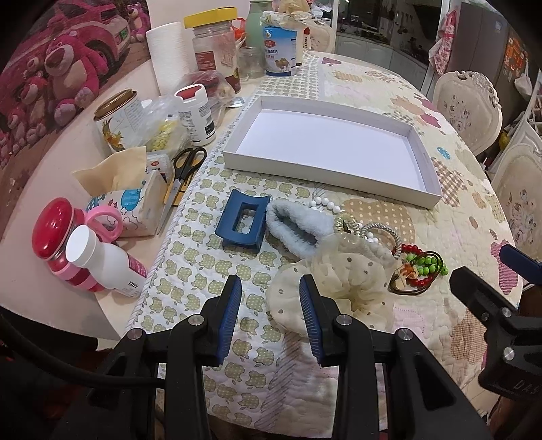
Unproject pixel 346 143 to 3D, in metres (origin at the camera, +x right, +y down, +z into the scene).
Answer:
(0.134, -0.149, 0.332)

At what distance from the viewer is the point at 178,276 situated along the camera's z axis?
8.74 inches

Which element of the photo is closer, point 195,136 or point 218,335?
point 218,335

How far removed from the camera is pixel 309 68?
0.580 m

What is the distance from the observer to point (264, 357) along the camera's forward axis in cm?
17.7

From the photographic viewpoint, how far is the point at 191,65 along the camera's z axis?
1.177 feet

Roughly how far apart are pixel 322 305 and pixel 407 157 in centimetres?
37.2

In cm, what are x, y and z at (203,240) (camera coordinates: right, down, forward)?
(-8.4, 1.5, 24.7)

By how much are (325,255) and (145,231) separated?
22.5 centimetres

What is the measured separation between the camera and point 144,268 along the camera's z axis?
0.224 meters

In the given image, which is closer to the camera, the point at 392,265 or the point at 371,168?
the point at 392,265

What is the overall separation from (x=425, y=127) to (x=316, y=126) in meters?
0.340

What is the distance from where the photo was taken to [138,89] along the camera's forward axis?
29.9 cm

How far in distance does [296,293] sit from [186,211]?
0.182 m

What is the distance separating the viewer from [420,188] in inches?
11.07

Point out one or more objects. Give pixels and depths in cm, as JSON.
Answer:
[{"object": "cloth stand scissors", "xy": [183, 169], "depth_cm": 30.4}, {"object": "tissue pack", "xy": [136, 203], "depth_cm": 22.9}]

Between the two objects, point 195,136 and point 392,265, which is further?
point 195,136

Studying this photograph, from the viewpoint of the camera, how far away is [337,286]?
6.81 inches
